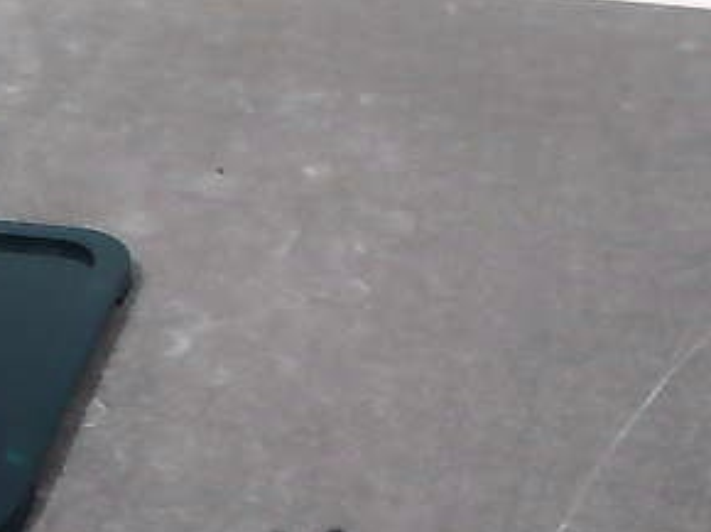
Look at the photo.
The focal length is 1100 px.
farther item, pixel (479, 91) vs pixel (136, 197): pixel (479, 91)
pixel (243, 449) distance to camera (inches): 12
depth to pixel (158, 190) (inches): 17
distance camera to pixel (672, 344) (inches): 15
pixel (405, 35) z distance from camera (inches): 24
